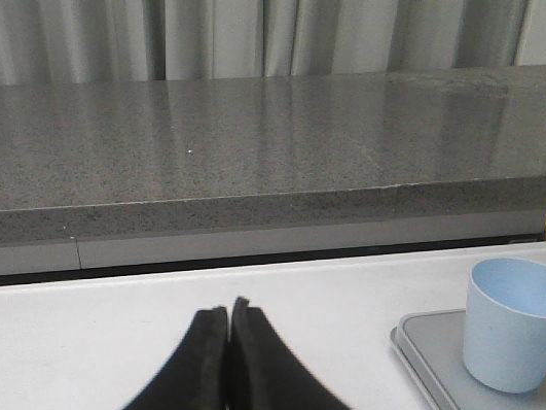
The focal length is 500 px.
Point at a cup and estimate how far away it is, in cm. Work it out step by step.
Position in the image: (509, 344)
Opposite edges: (509, 259), (509, 391)
Span in the image = 391 - 259 = 132 px
Actual span ≈ 9.9 cm
Depth = focal length * actual span / span in the image = 500 * 9.9 / 132 = 37.5 cm
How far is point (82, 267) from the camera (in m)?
0.599
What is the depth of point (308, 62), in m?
1.131
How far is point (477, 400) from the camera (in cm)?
38.0
